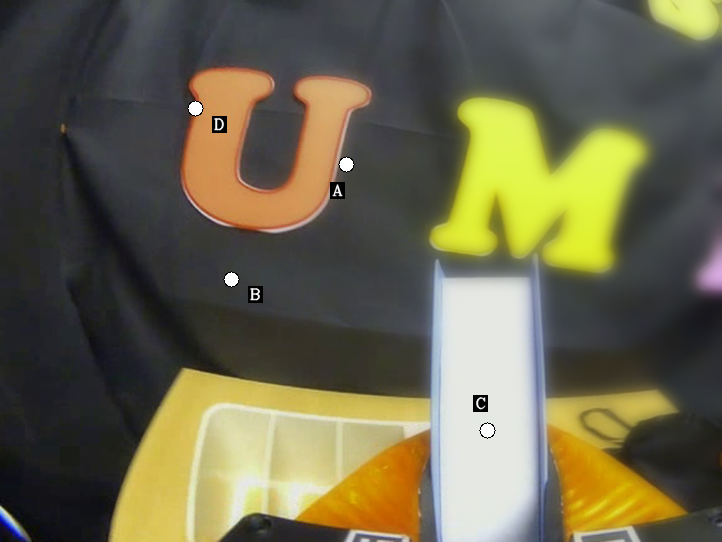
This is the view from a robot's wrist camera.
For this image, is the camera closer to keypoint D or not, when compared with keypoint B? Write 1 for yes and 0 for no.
1
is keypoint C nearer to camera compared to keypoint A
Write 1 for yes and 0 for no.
1
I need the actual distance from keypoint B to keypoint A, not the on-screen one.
28.8 cm
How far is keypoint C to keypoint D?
66.2 cm
